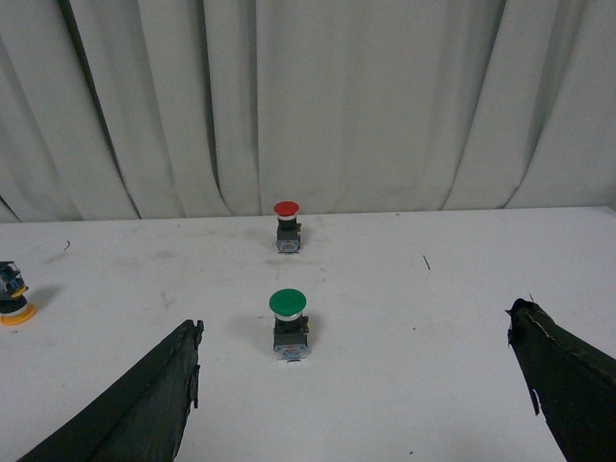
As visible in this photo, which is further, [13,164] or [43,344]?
[13,164]

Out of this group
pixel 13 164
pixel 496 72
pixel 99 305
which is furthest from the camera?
pixel 13 164

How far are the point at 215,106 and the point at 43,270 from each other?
0.369m

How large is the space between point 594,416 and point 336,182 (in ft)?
2.016

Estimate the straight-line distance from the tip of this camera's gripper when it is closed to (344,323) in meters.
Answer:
0.387

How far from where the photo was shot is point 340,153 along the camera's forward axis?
0.640 m

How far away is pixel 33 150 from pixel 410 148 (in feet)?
2.076

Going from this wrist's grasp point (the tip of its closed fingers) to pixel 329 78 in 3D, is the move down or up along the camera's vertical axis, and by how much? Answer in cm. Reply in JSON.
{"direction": "up", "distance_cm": 25.6}

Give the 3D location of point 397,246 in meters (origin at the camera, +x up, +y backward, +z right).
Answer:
(-0.018, -0.619, 0.144)

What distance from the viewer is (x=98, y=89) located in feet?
1.851

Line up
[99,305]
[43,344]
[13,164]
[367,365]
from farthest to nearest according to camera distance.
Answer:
[13,164] → [99,305] → [43,344] → [367,365]

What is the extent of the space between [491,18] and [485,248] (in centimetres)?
33.8

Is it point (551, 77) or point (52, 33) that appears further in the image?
point (551, 77)

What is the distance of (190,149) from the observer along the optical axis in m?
0.624

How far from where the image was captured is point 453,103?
1.955ft

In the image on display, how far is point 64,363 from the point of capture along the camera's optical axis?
17.11 inches

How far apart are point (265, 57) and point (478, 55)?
1.036 feet

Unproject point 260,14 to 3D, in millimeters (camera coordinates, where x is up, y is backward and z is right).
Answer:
(298, -514, -65)

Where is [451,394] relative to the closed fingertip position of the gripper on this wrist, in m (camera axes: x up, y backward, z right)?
(-0.138, -0.286, 0.137)

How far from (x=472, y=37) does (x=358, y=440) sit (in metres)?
0.550

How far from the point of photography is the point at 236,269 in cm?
58.0

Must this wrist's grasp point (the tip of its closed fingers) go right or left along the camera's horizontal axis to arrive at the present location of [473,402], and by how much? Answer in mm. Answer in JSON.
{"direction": "right", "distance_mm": 155}

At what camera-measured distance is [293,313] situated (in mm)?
387

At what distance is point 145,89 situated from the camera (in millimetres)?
578

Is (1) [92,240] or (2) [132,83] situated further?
(1) [92,240]

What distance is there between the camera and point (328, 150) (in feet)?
2.085

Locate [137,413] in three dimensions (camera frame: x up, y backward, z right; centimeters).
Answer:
(-3.3, -7.0, -3.2)
